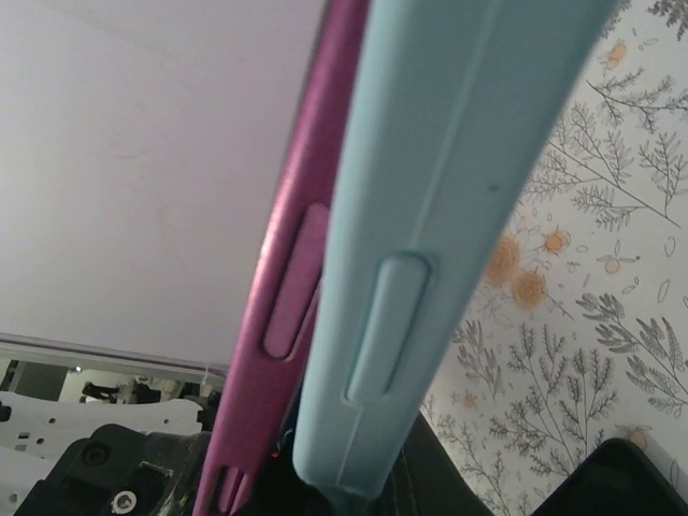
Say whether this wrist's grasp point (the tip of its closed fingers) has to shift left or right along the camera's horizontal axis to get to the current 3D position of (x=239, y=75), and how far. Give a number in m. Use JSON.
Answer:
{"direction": "left", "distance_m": 0.145}

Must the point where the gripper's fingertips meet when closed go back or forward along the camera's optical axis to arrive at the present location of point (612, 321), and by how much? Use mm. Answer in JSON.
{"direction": "forward", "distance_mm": 170}

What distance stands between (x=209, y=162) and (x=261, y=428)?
668mm

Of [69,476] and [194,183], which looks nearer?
[69,476]

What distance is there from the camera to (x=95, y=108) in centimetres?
61.7

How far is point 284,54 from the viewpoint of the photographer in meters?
0.617

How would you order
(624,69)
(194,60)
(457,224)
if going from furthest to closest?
(194,60) → (624,69) → (457,224)

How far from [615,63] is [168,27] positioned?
0.507 metres

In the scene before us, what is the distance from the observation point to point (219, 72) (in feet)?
2.024

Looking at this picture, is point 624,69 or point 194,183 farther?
point 194,183

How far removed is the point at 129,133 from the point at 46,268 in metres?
0.281

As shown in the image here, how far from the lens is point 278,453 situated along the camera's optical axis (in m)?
0.076

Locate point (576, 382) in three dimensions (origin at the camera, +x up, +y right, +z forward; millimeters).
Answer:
(-76, 142, 276)

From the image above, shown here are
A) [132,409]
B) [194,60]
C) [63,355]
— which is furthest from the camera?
[63,355]

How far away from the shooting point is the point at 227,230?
766 millimetres

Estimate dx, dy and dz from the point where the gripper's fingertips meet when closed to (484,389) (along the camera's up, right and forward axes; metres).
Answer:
(-0.064, 0.101, 0.248)

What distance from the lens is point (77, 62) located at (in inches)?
22.90

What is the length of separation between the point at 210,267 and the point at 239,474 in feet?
2.494

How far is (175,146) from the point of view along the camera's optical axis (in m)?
0.667

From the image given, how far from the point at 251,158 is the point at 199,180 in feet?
0.281

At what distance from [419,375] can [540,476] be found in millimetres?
280

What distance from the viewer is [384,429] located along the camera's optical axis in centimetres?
6.2

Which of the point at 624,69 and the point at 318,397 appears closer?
the point at 318,397

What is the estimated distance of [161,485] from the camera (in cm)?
13.4

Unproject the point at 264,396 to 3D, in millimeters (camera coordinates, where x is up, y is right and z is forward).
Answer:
(-20, -11, 67)

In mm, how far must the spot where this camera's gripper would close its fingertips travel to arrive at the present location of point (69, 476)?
114

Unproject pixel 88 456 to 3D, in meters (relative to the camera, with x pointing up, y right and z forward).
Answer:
(-0.065, -0.084, 0.151)
